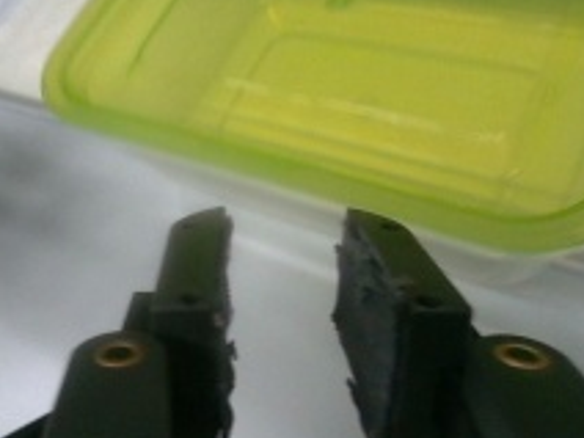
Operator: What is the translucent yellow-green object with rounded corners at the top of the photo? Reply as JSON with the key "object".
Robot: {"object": "plastic food container"}
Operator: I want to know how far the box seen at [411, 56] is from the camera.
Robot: Around 19.9 centimeters.
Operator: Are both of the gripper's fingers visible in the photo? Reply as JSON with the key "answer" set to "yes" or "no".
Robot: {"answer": "yes"}
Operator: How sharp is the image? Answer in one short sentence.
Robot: The image is somewhat blurry and low in detail.
